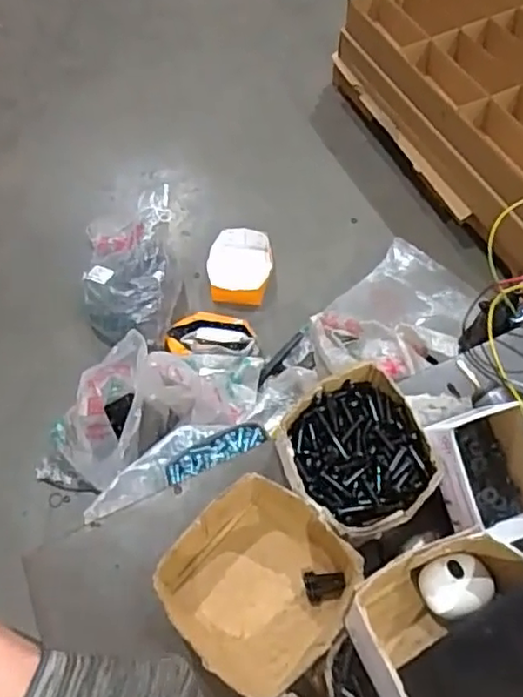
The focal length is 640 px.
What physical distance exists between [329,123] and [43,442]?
121.8cm

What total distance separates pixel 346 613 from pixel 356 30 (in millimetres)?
1616

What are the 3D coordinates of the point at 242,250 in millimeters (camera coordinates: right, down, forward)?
(-51, -262, 1633)

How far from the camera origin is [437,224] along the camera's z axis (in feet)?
5.65

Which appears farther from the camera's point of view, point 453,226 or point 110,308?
point 453,226

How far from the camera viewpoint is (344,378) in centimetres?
70.2

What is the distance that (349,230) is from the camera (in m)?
1.71

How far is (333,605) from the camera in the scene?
26.06 inches

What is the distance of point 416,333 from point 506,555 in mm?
770

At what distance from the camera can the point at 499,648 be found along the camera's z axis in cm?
52.0

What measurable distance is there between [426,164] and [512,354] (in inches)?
40.69

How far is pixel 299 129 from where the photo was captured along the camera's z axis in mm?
1853

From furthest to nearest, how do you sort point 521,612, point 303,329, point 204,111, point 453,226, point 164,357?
point 204,111, point 453,226, point 303,329, point 164,357, point 521,612

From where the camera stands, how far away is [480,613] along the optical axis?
54.0 centimetres

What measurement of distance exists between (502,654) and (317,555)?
0.655ft

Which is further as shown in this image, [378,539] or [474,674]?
[378,539]

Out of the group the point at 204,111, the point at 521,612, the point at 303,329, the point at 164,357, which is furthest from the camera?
the point at 204,111

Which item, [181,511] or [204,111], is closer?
[181,511]

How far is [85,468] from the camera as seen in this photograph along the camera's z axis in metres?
1.19

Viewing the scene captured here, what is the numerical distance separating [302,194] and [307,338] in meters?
0.49

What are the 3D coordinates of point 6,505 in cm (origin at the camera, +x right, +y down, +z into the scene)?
(-53.0, 31.7, 135.1)

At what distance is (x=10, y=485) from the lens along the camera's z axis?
4.580 feet

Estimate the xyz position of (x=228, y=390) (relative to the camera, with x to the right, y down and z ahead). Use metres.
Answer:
(-0.074, 0.084, 1.401)
